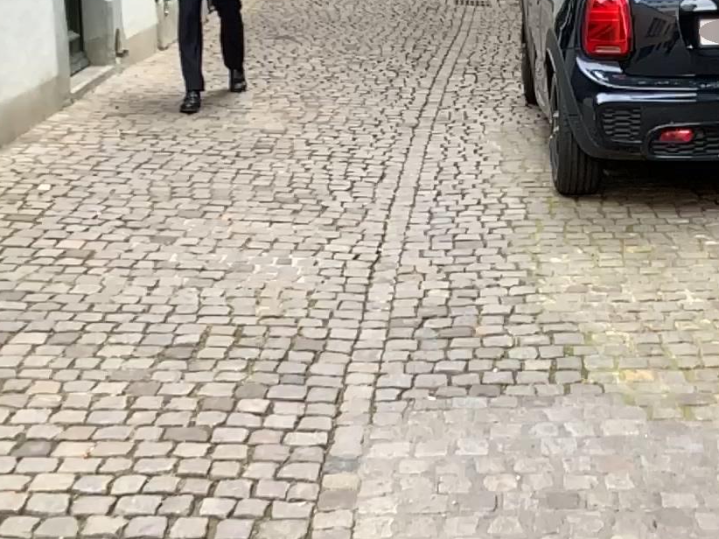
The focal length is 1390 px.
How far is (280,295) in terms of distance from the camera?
4.98m

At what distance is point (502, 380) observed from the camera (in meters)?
4.12

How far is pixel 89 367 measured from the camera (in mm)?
4295

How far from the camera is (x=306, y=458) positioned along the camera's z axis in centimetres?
364

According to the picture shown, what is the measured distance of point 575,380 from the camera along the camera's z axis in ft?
13.4

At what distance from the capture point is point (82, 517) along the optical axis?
334 cm
